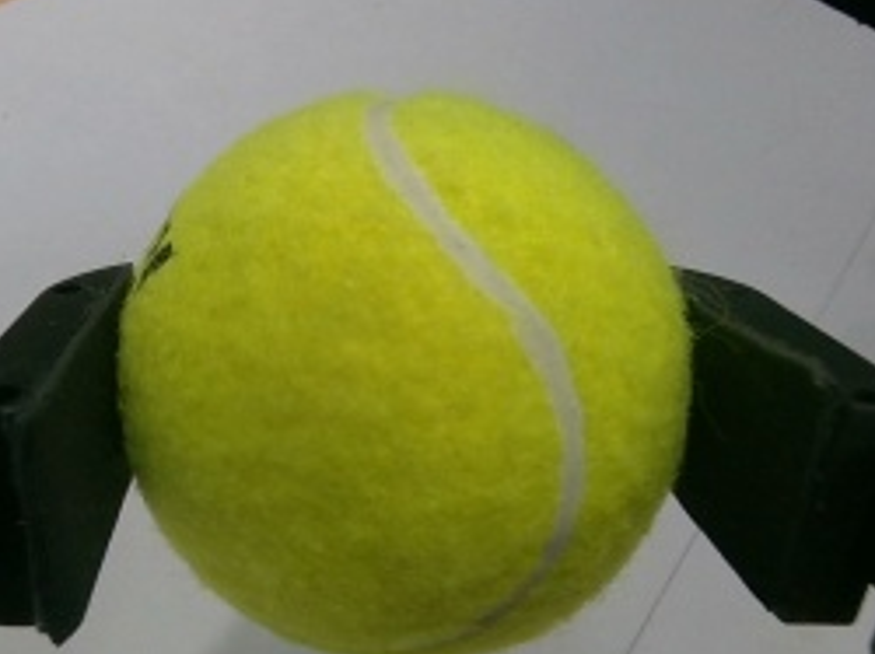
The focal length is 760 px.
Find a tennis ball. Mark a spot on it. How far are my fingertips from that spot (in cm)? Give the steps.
Where the fingertips would meet: at (376, 352), depth ~ 10.8 cm
Tennis ball: at (400, 368), depth ~ 7.4 cm
Ahead = object depth - fingertip depth = 7.4 - 10.8 = -3.4 cm
Right of the fingertips ~ 0.1 cm
Down from the fingertips ~ 0.3 cm
Total distance = sqrt(ahead**2 + right**2 + down**2) = sqrt((-3.4)**2 + 0.1**2 + 0.3**2) = 3.4 cm
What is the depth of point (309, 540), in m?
0.08
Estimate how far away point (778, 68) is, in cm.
34.6
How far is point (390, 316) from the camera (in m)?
0.07
